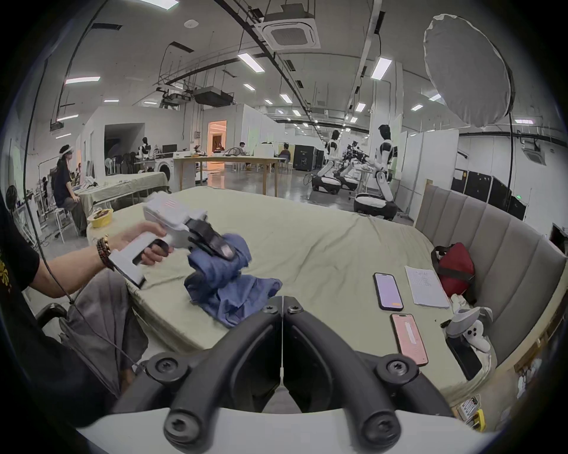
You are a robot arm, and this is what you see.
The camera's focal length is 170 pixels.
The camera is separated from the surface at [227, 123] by 6.3 meters.
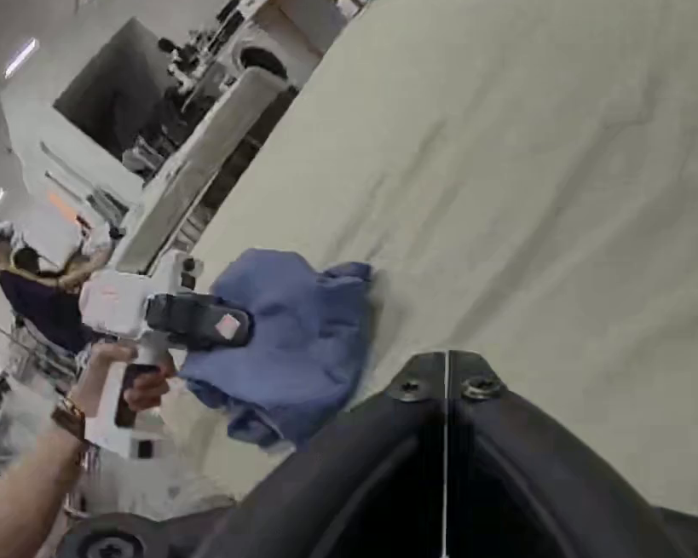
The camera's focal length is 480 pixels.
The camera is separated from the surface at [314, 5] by 2.7 meters.
